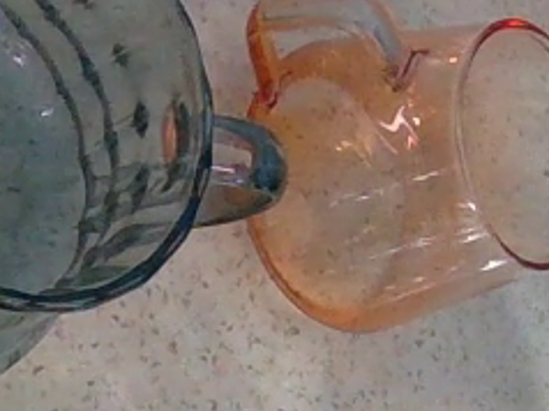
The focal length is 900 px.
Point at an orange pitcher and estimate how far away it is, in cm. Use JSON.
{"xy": [437, 146], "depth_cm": 25.1}
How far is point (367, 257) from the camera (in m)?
0.28
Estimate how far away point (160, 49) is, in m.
0.18
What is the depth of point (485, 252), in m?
0.26
